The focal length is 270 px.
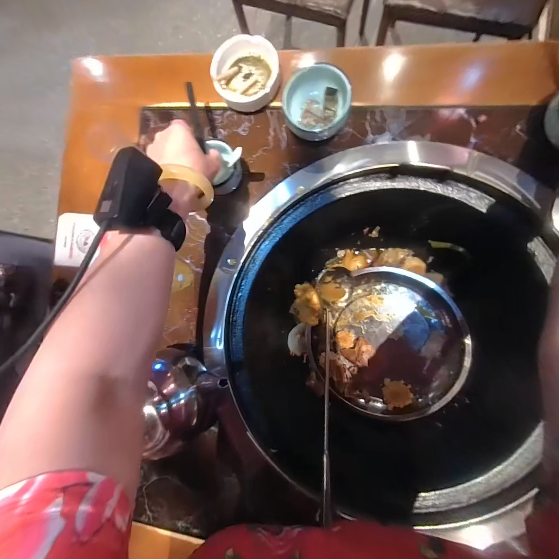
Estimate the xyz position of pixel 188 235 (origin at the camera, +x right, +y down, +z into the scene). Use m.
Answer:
(-0.155, -0.075, 0.456)

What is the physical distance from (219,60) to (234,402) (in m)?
0.542

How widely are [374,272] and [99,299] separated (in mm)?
445

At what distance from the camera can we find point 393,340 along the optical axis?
1.692ft

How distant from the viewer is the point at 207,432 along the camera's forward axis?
1.444 ft

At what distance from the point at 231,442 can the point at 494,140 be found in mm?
604

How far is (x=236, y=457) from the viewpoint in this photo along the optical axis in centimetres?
42.5

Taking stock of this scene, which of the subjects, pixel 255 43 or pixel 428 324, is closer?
pixel 255 43

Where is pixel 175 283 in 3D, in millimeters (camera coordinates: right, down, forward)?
(-173, 7, 448)

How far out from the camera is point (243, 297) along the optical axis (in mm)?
455

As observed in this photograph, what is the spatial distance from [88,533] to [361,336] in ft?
1.545

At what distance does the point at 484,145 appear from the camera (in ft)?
1.288

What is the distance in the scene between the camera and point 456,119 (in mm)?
402

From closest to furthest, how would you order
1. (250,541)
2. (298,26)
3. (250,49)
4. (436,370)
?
(250,541), (250,49), (436,370), (298,26)

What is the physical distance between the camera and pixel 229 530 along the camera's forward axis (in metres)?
0.260

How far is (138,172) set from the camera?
0.744 ft

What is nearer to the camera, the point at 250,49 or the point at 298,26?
the point at 250,49

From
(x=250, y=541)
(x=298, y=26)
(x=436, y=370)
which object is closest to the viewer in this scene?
(x=250, y=541)

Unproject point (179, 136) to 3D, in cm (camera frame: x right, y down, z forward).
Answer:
(-11.3, -16.2, 30.4)

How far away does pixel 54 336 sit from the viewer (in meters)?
0.193

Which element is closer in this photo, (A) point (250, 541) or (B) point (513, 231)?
(A) point (250, 541)

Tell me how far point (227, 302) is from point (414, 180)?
35.3cm

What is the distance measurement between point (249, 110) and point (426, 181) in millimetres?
304
